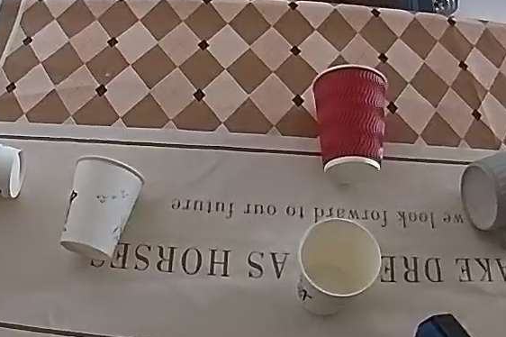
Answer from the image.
If the photo were rotated a quarter turn clockwise, would the red ripple paper cup end up nearer the bottom or top? Bottom.
Viewed in portrait after an anticlockwise quarter-turn, does the red ripple paper cup lie toward the top or bottom? Top.
